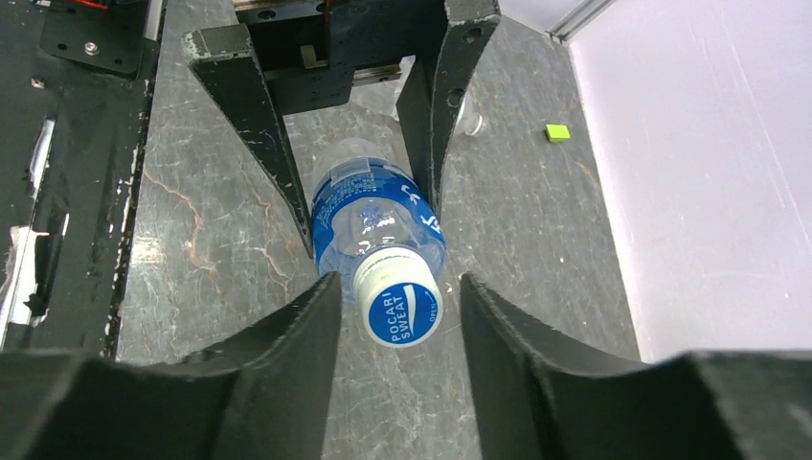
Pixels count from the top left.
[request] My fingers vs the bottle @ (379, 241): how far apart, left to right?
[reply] 0.8 cm to the left
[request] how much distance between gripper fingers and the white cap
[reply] 1.0 cm
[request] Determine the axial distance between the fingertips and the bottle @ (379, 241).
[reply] 2.0 cm
